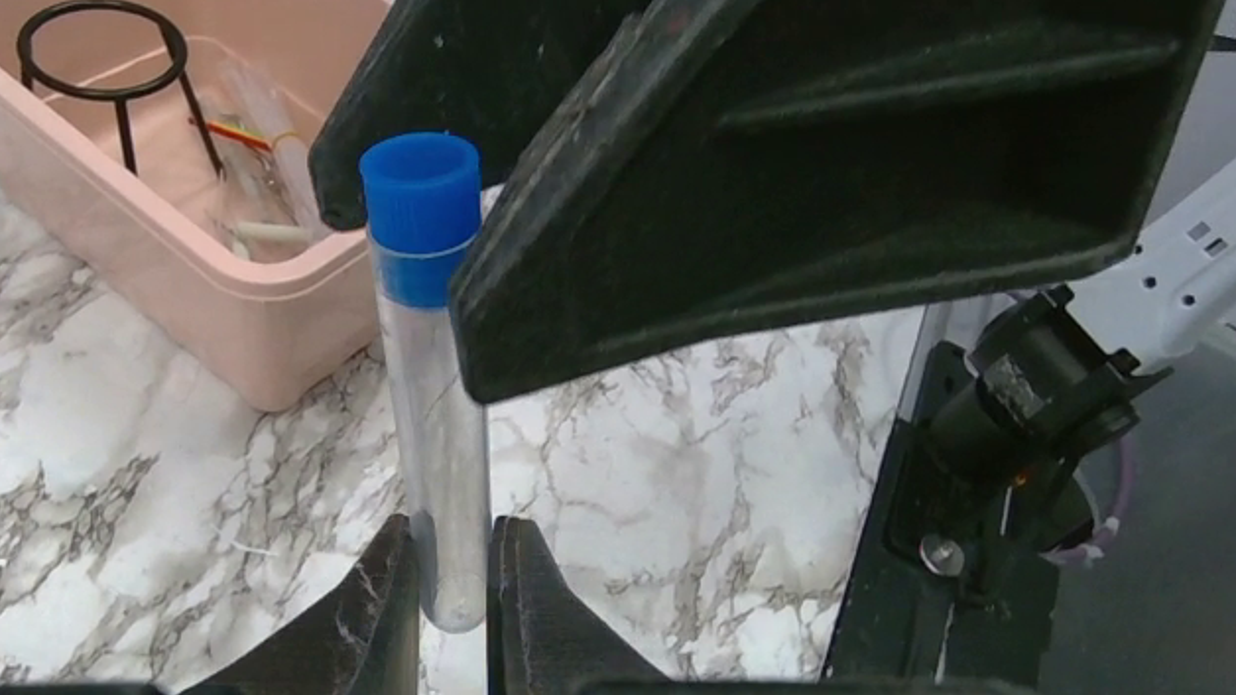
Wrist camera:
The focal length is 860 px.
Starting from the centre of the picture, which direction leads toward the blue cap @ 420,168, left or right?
Left.

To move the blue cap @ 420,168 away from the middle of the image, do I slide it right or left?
Left.

